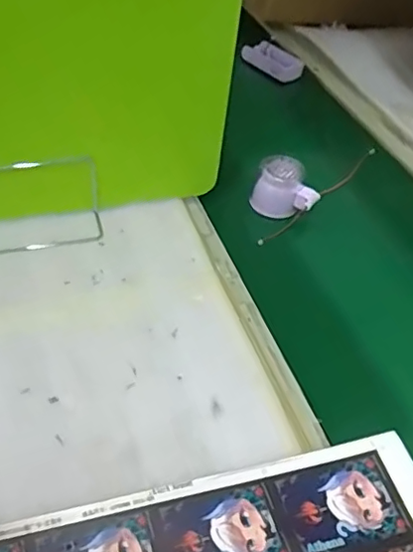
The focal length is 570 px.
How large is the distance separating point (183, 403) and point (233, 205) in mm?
584

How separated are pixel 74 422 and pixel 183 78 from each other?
399 millimetres

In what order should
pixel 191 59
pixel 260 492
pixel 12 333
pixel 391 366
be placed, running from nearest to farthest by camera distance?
pixel 260 492 < pixel 12 333 < pixel 191 59 < pixel 391 366

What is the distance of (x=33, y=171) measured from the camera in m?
0.595

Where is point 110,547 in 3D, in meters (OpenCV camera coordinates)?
(-0.068, 0.193, 0.393)

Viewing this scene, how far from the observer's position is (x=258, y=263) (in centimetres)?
107.3

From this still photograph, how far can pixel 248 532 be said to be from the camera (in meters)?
0.414

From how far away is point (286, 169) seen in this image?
2.319 ft

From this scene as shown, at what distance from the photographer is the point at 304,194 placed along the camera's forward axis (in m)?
0.711

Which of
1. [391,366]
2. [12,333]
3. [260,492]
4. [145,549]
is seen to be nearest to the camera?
[145,549]

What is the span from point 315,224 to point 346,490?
609 millimetres

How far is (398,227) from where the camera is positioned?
976mm

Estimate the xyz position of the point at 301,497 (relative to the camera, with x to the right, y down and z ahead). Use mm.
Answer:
(70, 168, 437)

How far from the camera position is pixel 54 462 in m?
0.438

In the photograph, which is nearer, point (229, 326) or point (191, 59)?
point (229, 326)

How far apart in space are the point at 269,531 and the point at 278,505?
0.069ft

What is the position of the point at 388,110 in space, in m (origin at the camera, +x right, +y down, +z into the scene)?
(0.280, -0.256, 0.954)

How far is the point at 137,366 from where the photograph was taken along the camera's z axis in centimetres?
50.7

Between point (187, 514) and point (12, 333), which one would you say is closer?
point (187, 514)

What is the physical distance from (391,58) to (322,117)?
0.152 metres

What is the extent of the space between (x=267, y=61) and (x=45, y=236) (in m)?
0.591

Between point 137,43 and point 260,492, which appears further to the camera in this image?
point 137,43

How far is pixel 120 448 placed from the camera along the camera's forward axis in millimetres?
452
